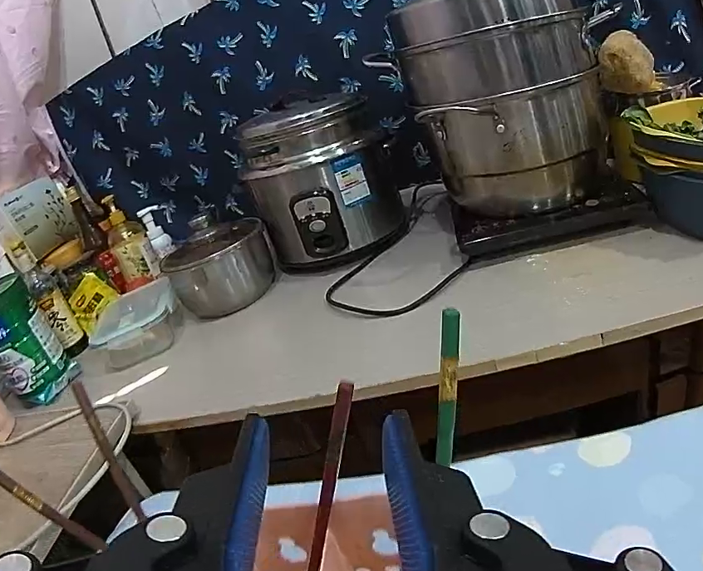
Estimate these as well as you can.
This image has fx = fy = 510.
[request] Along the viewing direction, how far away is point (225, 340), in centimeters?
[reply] 73.5 centimeters
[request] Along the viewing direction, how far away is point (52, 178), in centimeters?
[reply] 108.1 centimeters
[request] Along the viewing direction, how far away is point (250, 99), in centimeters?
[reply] 99.2 centimeters
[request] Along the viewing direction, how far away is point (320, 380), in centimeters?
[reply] 56.9 centimeters
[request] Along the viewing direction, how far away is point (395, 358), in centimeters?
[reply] 56.1 centimeters
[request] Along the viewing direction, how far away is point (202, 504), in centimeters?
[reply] 8.6 centimeters
